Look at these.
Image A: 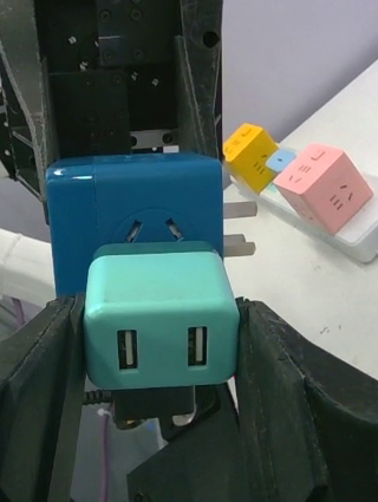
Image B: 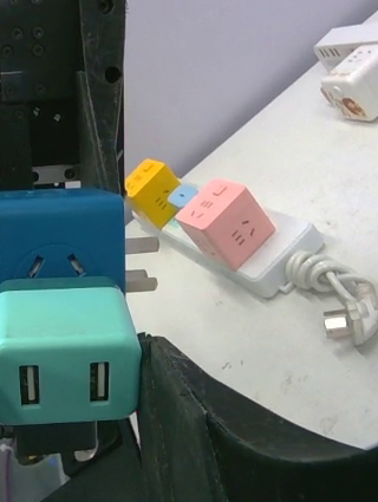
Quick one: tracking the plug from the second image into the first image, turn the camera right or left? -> Right
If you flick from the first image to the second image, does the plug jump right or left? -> Left
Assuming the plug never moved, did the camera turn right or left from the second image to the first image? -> Left
